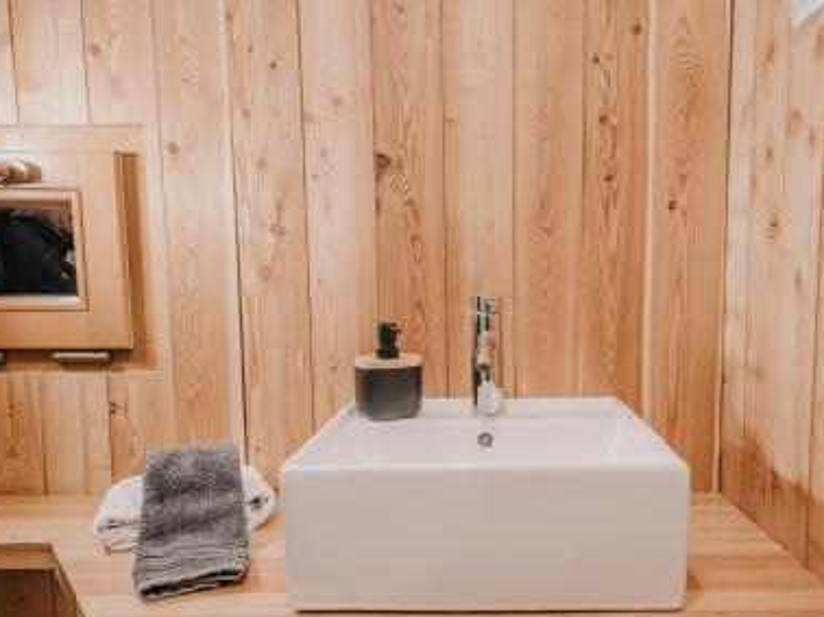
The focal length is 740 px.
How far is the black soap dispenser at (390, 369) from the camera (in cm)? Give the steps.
Edges: (388, 320), (388, 420)
Physical span ≈ 17.6 cm
Apparent span = 420 - 320 = 100 px
Distance = focal length · physical span / apparent span = 740 · 17.6 / 100 = 130.2 cm
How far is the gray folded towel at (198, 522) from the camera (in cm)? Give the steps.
Edges: (191, 445), (191, 592)
Physical span ≈ 22.6 cm
Apparent span = 592 - 445 = 147 px
Distance = focal length · physical span / apparent span = 740 · 22.6 / 147 = 113.8 cm
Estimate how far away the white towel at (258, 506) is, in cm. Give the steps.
Edges: (92, 521), (274, 492)
Physical span ≈ 30.7 cm
Apparent span = √((274 - 92)² + (521 - 492)²) = 184 px
Distance = focal length · physical span / apparent span = 740 · 30.7 / 184 = 123.5 cm
